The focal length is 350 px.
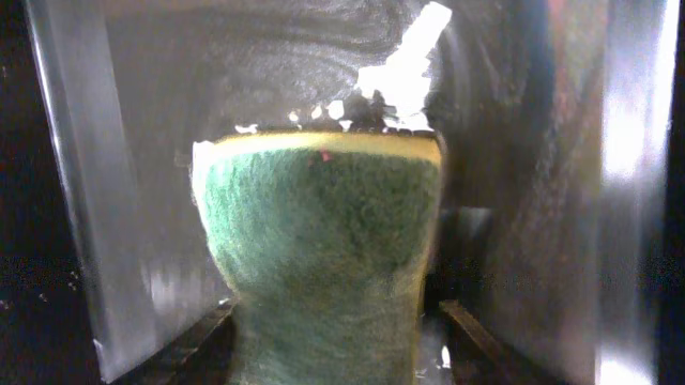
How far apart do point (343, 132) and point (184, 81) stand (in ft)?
0.164

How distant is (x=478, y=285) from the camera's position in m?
0.100

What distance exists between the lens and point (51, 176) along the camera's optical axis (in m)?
0.109

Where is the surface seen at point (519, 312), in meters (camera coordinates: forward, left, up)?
(0.099, -0.052, -0.035)

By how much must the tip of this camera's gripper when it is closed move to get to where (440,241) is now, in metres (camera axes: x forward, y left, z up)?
(0.004, -0.029, 0.021)

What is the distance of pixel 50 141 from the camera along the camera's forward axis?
10.9cm

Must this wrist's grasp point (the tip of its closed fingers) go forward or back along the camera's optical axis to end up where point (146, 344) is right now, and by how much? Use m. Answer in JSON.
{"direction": "forward", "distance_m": 0.026}

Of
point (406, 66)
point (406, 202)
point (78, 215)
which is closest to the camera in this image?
point (406, 202)

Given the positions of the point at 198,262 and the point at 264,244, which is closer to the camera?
the point at 264,244

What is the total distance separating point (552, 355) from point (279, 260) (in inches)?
3.37

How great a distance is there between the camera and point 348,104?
0.318 ft

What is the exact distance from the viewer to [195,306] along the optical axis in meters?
0.115

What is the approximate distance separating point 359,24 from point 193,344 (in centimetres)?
8.6

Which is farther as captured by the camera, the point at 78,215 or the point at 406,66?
the point at 78,215

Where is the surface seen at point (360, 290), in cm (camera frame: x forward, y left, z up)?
(7.4, -0.4, -2.1)

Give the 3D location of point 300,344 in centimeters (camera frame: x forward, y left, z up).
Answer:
(8.0, 0.9, -3.6)

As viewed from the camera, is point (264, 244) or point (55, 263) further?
point (55, 263)

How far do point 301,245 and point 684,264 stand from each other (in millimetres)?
97

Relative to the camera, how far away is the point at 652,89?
0.277 ft

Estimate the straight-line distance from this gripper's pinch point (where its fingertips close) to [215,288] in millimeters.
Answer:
44

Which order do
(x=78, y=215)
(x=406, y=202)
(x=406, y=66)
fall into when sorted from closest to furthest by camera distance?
(x=406, y=202) → (x=406, y=66) → (x=78, y=215)

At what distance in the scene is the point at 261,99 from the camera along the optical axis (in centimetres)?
10.0

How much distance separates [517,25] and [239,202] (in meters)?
0.081

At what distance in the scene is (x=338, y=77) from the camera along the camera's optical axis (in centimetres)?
9.6

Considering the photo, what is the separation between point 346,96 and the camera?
97 millimetres

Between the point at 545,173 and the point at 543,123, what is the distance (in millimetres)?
13

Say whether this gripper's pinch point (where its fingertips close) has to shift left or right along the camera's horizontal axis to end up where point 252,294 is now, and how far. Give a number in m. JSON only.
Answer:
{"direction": "left", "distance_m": 0.020}
